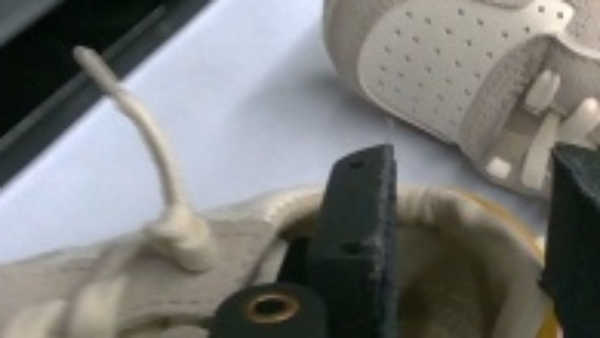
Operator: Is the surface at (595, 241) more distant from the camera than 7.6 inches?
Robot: Nope
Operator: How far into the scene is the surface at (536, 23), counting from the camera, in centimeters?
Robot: 15.9 centimeters
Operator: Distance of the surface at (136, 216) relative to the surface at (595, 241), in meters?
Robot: 0.138 meters
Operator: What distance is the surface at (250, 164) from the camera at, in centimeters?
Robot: 20.4 centimeters
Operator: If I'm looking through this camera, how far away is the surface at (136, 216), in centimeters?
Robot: 19.1 centimeters
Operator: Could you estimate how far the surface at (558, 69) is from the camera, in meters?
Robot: 0.158 meters
